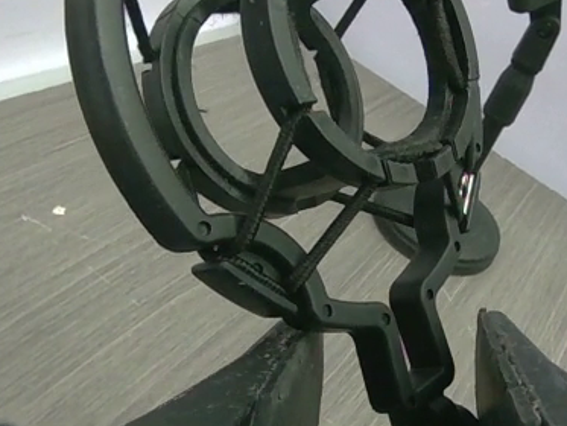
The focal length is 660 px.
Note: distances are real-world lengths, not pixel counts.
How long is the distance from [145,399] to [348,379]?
0.11 m

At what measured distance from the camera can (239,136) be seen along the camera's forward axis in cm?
54.1

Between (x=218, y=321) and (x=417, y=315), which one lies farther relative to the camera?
(x=218, y=321)

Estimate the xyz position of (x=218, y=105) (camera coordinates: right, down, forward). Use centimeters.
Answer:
(-5.1, -8.8, 56.8)

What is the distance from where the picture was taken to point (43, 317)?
0.37 meters

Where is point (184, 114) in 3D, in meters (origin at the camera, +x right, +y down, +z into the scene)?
(-0.017, -0.017, 0.123)

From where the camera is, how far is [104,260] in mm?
406

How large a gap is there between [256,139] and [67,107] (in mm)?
137

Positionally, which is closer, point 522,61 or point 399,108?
point 522,61

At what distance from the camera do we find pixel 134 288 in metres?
0.40

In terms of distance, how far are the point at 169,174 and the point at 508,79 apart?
0.37 m

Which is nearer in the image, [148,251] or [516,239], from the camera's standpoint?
[148,251]

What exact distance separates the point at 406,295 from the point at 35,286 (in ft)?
0.95

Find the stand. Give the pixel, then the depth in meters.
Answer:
(414,330), 0.137 meters

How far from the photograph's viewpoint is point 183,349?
1.223 feet

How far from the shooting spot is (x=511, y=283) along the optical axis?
0.50 m

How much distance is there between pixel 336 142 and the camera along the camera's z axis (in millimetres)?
124

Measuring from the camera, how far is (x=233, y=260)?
0.12 m
